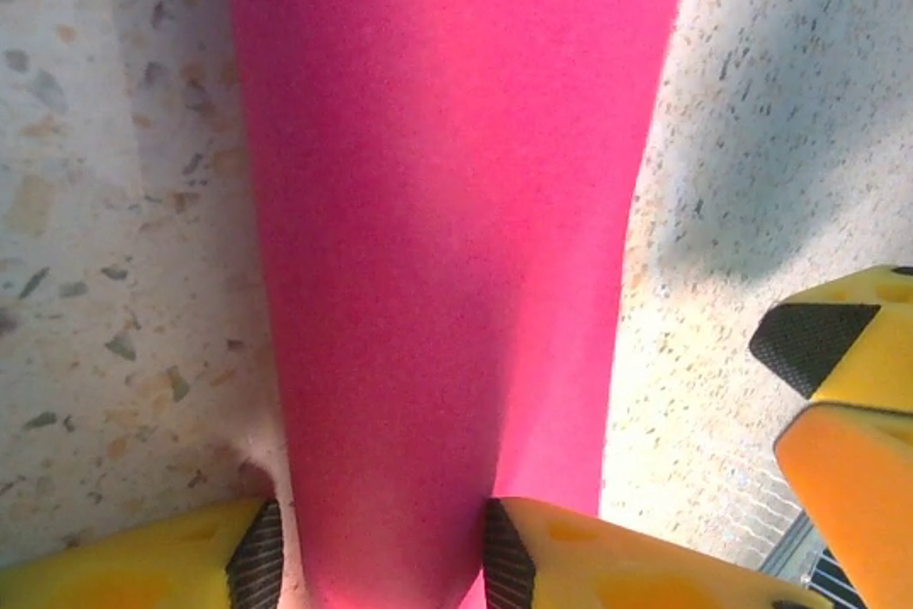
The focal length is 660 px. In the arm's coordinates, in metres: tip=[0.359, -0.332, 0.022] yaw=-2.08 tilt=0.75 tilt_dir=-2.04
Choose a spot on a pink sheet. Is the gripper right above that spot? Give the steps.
Pink sheet: pixel (451, 38)
Going straight down, the gripper lands at: (379, 526)
Error right in the image ≈ 0.006 m
Error up in the image ≈ 0.065 m
Image right, in the arm's axes = (cos(yaw), sin(yaw)) = (cos(-2.08), sin(-2.08)) = (-0.487, -0.873)
Image up, in the arm's axes = (-sin(yaw), cos(yaw)) = (0.873, -0.487)
Move = error right × image right + error up × image up = 0.006 × (-0.487, -0.873) + 0.065 × (0.873, -0.487) = (0.054, -0.037) m
Goal = tip + move = (0.359, -0.332) + (0.054, -0.037) = (0.413, -0.369) m
Distance to move = √(0.054² + (-0.037)²) = 0.065 m
Lined up (within 0.02 m)? 0.065 ≥ 0.02, so no
